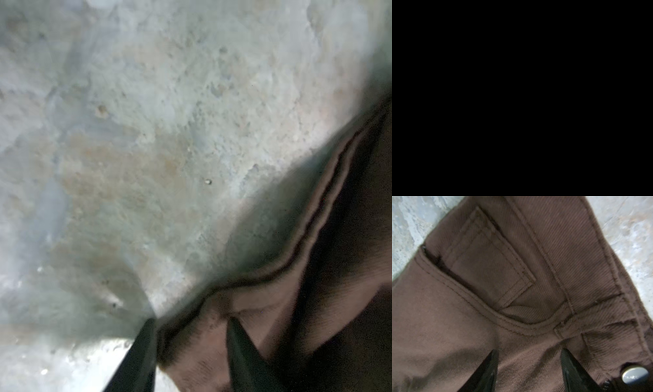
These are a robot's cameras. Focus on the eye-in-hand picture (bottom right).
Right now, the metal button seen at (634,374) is 0.08m from the gripper tips.
